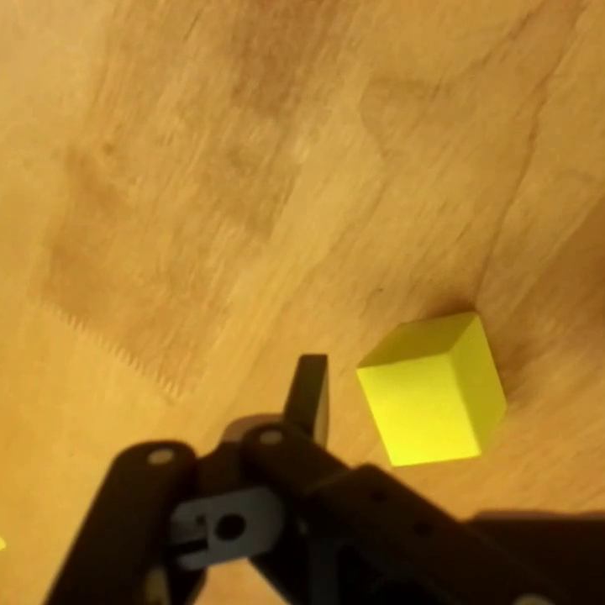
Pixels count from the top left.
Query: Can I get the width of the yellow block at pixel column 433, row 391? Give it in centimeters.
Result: About 4.1 centimeters
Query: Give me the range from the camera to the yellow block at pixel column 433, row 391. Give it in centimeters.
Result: About 17.1 centimeters
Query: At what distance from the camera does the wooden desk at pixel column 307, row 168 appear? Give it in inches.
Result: About 7.4 inches
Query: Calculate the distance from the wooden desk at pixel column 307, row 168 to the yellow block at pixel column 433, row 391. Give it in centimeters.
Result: About 7.7 centimeters
